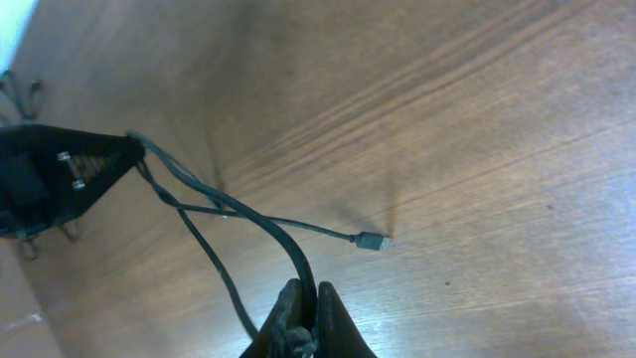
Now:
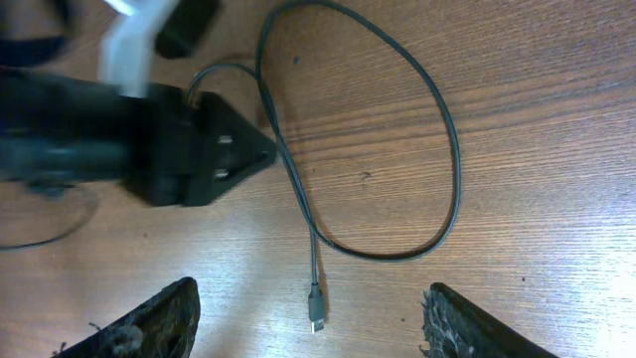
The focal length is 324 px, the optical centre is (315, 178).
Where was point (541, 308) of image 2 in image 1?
[576, 231]
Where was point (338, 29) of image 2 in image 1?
[316, 36]
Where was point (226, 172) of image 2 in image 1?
moved
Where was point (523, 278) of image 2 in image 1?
[548, 206]
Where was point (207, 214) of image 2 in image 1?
[248, 232]
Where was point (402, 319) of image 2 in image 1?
[447, 282]
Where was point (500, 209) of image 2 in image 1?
[502, 145]
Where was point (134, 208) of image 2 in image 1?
[189, 244]
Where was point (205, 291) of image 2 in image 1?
[263, 306]
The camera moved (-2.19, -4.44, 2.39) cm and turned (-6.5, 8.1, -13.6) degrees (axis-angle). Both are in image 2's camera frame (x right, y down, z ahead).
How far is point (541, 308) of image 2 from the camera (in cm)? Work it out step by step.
Same point in image 1: (576, 231)
Lens distortion: small
With the camera's turn undone = (576, 231) rotated by (6.5, -8.1, 13.6) degrees = (491, 239)
Parallax in y = 239 - 308 = -69 px
Pixels from centre = 239 - 178 = 61 px
Depth = (focal length · move down - pixels from centre · move ahead) / parallax = (324 · (-4.44) - 61 · 2.39) / (-69) = (-1438.56 - 145.79) / (-69) = -1584.35 / (-69) = 23.0 cm
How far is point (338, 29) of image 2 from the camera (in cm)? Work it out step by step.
Same point in image 1: (316, 36)
Lens distortion: small
With the camera's turn undone = (316, 36) rotated by (6.5, -8.1, 13.6) degrees = (309, -11)
Parallax in y = -11 - 29 = -40 px
Pixels from centre = -11 - 178 = -189 px
Depth = (focal length · move down - pixels from centre · move ahead) / parallax = (324 · (-4.44) - (-189) · 2.39) / (-40) = (-1438.56 - (-451.71)) / (-40) = -986.85 / (-40) = 24.7 cm
